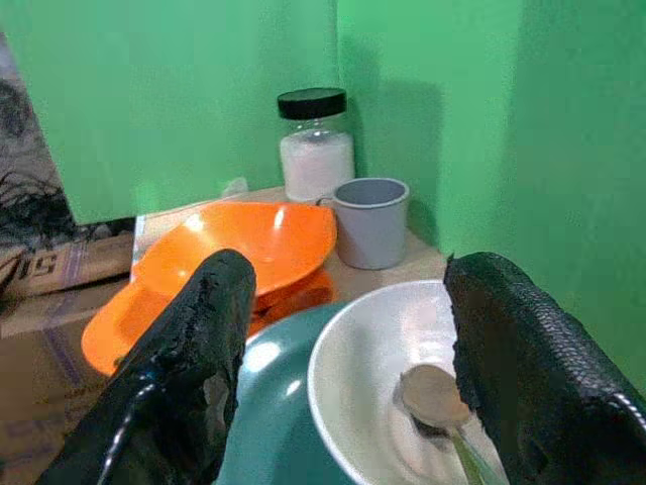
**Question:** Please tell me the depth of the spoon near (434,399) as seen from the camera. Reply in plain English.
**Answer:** From where the picture was taken, the spoon near (434,399) is about 26.5 cm away.

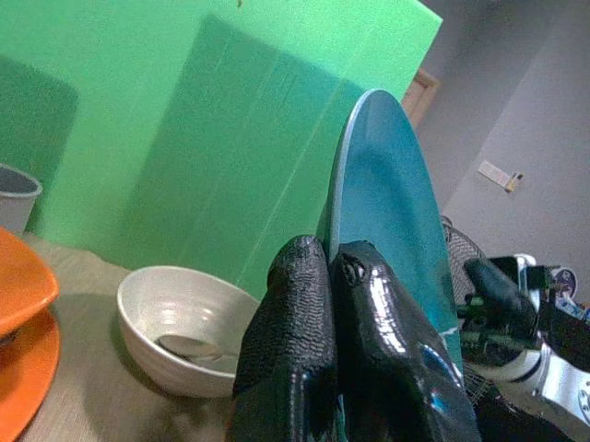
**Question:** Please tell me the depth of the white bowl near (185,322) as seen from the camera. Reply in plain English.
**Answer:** From where the picture was taken, the white bowl near (185,322) is about 39.9 cm away.

